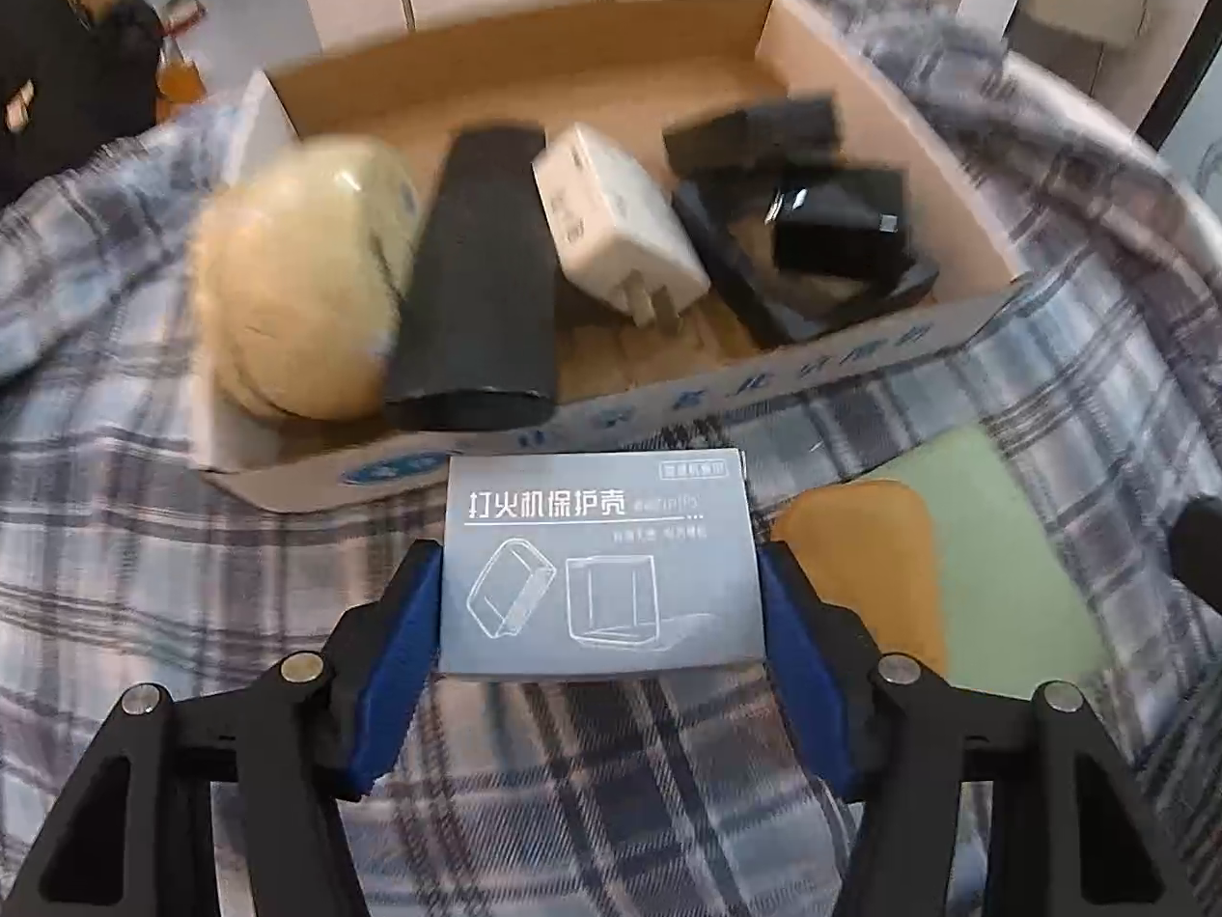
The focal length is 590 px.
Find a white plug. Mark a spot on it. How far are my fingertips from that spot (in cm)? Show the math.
Where the fingertips would meet: pixel (599, 552), depth ≈ 13.1 cm
White plug: pixel (611, 220), depth ≈ 14.5 cm
Ahead = object depth − fingertip depth = 14.5 − 13.1 = 1.4 cm
Right of the fingertips ≈ 0.3 cm
Down from the fingertips ≈ -7.9 cm
Distance = √(ahead² + right² + down²) = √(1.4² + 0.3² + (-7.9)²) = 8.0 cm
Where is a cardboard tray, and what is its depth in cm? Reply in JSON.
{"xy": [890, 346], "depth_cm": 16.0}
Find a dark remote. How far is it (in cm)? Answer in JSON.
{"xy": [486, 285], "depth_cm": 13.7}
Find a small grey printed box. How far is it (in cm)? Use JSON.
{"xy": [600, 558], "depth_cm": 11.3}
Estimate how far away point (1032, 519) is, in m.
0.146
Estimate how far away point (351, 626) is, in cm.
8.4
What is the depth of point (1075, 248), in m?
0.210
